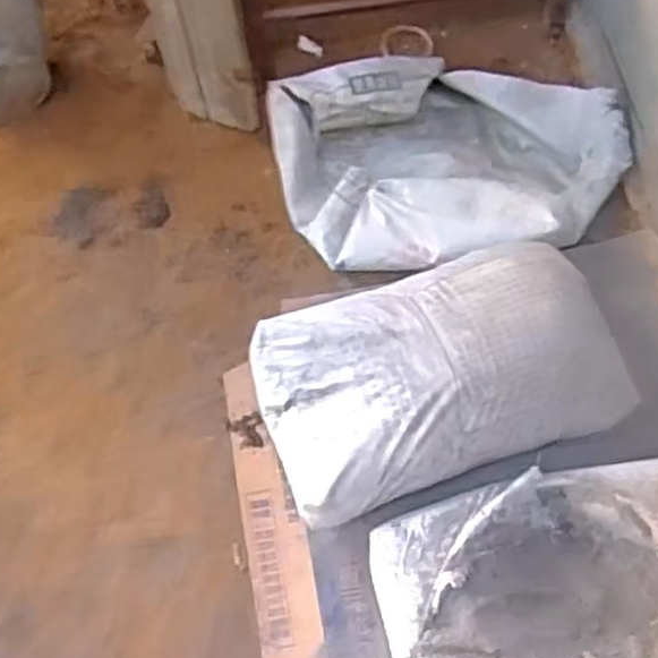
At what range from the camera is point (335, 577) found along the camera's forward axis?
141.8 centimetres

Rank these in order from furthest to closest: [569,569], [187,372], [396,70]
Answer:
[396,70]
[187,372]
[569,569]

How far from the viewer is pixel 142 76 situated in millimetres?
2066

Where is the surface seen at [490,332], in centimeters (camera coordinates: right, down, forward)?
(27.9, 0.6, 140.4)

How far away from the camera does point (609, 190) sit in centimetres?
178.1

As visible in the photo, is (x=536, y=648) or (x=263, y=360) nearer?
(x=536, y=648)

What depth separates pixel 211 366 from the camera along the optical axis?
5.420 ft

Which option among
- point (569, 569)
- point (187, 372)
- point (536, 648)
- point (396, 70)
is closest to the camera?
point (536, 648)

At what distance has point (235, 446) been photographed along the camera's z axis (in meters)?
1.553

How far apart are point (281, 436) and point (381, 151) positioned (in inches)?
27.90

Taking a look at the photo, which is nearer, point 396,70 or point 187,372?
point 187,372

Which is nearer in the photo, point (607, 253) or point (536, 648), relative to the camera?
point (536, 648)

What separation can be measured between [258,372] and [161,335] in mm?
296

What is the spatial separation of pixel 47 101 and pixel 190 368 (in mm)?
830

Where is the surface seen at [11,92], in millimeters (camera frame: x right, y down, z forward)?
(-685, -511, 1900)

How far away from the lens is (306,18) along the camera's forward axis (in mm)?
2054

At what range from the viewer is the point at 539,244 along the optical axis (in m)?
1.594

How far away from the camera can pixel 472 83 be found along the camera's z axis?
1815 millimetres

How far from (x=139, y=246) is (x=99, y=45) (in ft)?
2.091

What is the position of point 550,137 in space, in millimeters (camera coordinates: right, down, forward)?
(491, -422, 1815)

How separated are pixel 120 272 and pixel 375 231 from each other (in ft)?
1.785

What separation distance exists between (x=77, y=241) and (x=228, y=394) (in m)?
0.521

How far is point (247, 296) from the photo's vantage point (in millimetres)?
1728
